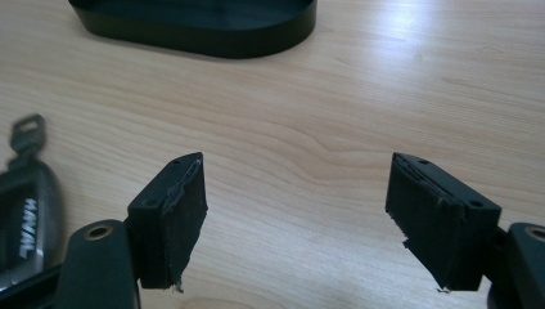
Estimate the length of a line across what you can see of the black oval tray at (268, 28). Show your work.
Real size ≈ 25.2 cm
Edge pixels: (86, 28), (312, 28)
Apparent size = 312 − 86 = 226 px
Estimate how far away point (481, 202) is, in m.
0.066
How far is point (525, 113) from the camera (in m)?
0.207
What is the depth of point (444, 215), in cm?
7.0
